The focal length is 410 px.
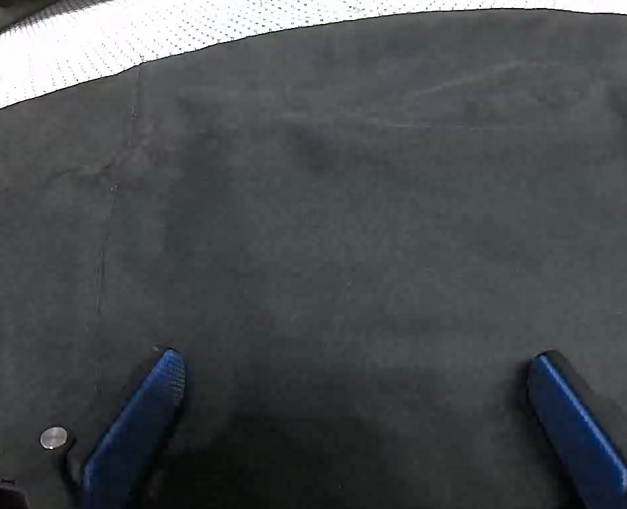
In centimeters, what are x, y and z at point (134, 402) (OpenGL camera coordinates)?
(-4.8, -3.9, -9.7)

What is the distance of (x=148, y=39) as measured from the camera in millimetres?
310

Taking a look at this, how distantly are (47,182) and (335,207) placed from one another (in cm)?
15.3

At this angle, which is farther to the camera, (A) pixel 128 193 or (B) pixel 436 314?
(A) pixel 128 193

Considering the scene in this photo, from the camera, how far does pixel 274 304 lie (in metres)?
0.14

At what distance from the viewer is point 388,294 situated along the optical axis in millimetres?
134

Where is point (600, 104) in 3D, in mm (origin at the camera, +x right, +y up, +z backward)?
(153, 81, -171)

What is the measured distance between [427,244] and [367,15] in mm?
257

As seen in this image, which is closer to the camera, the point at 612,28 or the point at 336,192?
the point at 336,192

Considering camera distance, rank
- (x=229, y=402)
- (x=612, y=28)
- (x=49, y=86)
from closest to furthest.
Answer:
(x=229, y=402)
(x=612, y=28)
(x=49, y=86)

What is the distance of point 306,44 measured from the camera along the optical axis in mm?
211

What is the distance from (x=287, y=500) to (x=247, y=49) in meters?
0.22

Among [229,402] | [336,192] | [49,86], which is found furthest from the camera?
[49,86]

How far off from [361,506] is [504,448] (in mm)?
51

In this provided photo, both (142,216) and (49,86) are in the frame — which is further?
(49,86)

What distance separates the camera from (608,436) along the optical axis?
70 millimetres

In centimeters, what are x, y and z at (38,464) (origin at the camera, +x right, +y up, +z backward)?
(-6.4, -4.7, -6.9)

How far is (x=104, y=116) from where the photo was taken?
20.1 centimetres

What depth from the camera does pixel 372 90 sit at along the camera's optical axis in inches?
7.41

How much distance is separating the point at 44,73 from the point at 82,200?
248mm

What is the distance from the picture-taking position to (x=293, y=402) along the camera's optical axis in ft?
0.40

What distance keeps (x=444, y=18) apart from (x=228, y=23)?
0.19 metres

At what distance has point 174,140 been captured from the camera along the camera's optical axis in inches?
7.32
